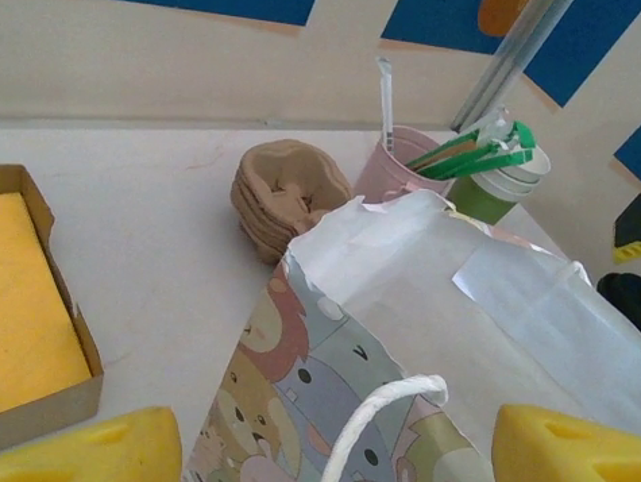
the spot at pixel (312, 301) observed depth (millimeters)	180
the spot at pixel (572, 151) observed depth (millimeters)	820
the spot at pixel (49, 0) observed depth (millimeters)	498
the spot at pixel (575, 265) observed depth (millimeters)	231
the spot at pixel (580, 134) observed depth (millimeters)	807
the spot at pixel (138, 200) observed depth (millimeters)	532
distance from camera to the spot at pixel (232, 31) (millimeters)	616
